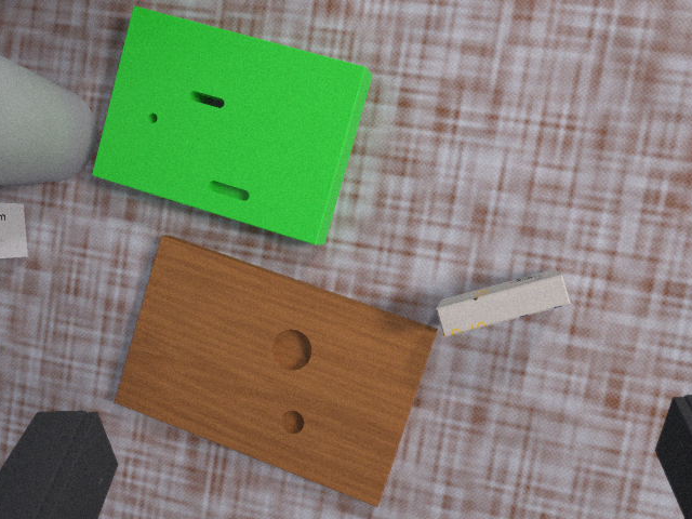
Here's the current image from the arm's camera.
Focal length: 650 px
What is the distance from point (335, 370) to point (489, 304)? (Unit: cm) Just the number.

9.8

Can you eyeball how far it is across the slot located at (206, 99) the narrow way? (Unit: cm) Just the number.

0.5

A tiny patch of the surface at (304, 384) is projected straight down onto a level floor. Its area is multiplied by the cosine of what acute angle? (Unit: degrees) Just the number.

0

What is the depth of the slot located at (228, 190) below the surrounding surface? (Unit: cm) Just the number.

0.6

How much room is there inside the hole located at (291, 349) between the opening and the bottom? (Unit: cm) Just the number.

0.7

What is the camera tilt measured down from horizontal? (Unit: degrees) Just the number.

77

